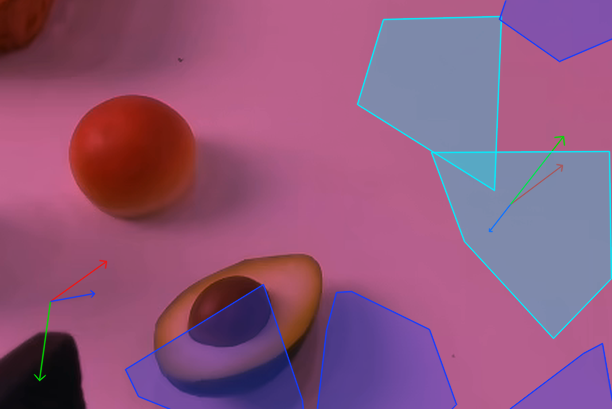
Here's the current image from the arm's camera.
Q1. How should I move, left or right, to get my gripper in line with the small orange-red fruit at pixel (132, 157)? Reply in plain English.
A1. Left, as far as I can tell.

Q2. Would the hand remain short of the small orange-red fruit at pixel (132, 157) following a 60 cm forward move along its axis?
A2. No.

